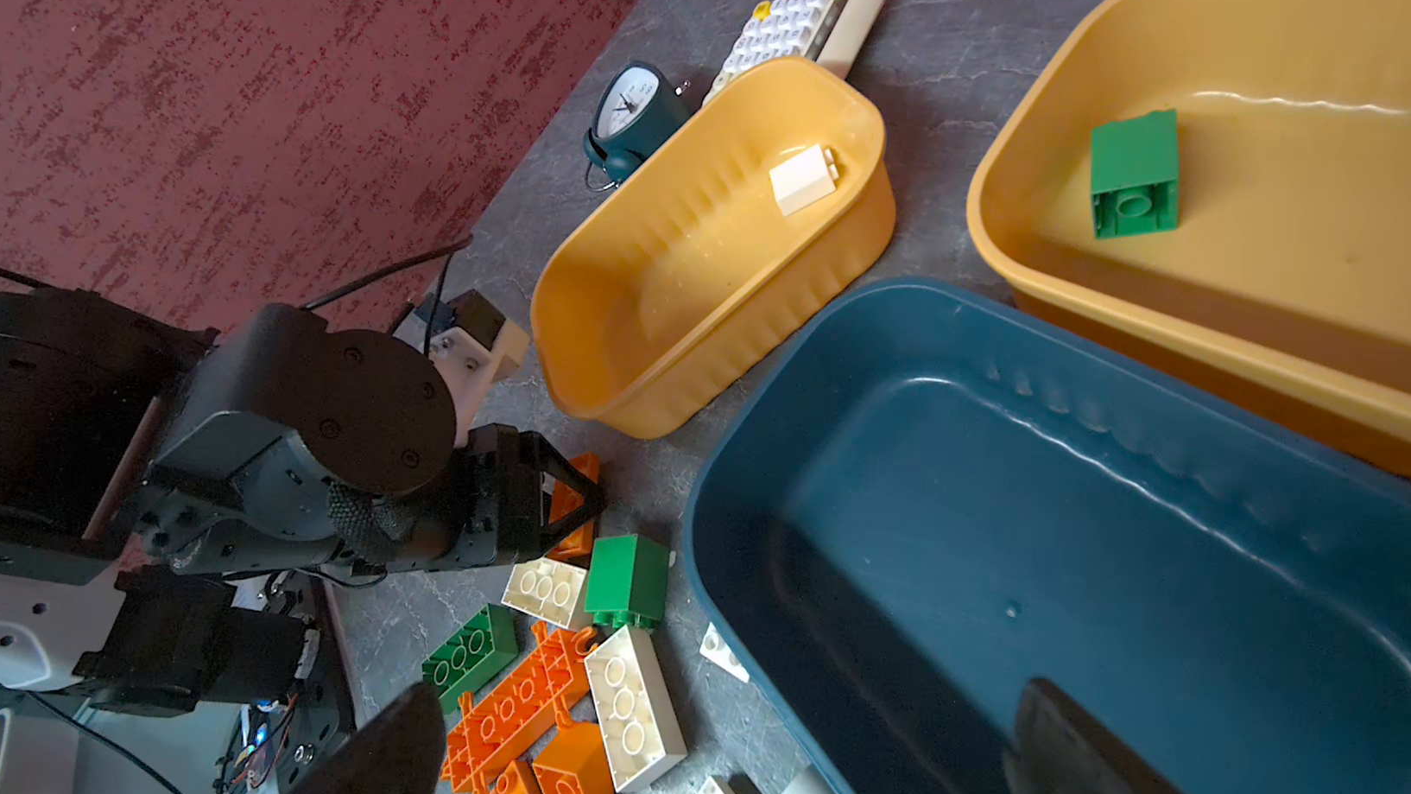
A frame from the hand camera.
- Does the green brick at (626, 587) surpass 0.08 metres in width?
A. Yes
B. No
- B
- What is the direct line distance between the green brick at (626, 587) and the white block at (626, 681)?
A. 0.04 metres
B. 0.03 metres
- A
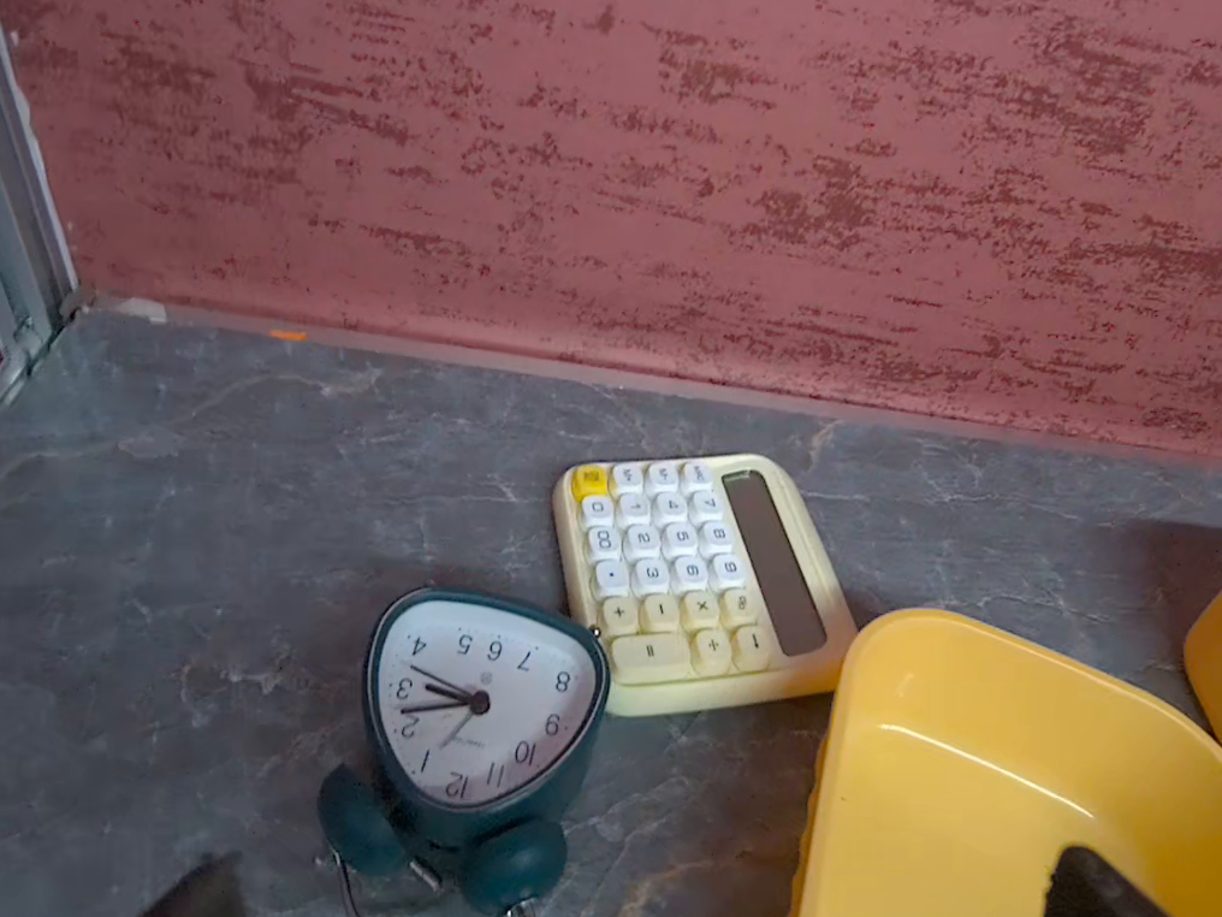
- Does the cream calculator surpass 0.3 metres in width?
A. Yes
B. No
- B
